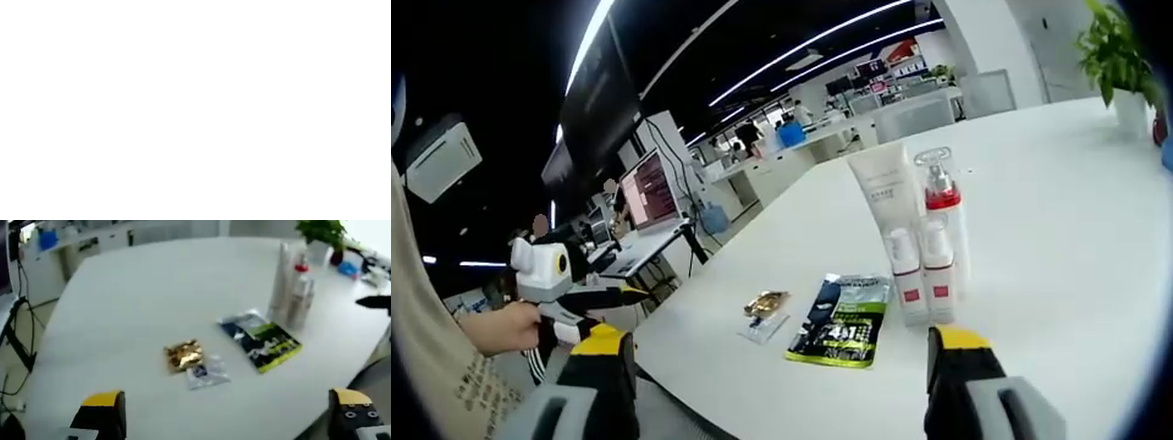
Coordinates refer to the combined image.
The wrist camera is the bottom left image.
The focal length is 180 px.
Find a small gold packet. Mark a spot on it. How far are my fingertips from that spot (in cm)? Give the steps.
Where the fingertips would meet: pixel (217, 385), depth ≈ 12.4 cm
Small gold packet: pixel (184, 354), depth ≈ 30.6 cm
Ahead = object depth - fingertip depth = 30.6 - 12.4 = 18.2 cm
Right of the fingertips ≈ -6.3 cm
Down from the fingertips ≈ 1.7 cm
Total distance = sqrt(ahead^2 + right^2 + down^2) = sqrt(18.2^2 + (-6.3)^2 + 1.7^2) = 19.3 cm
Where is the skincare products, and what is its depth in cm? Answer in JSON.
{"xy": [292, 290], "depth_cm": 35.4}
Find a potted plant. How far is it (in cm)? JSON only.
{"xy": [323, 230], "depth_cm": 81.7}
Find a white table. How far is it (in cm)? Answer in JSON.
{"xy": [128, 328], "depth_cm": 35.2}
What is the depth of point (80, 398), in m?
0.198
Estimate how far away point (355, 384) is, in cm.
25.6
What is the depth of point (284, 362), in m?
0.305
